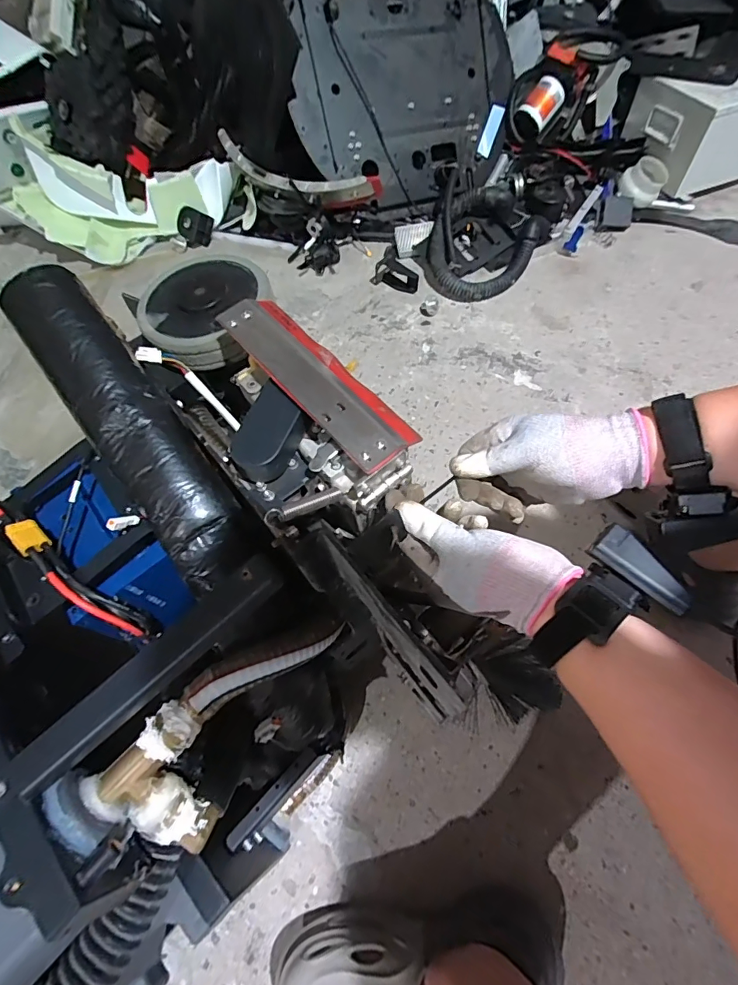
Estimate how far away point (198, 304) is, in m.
0.48
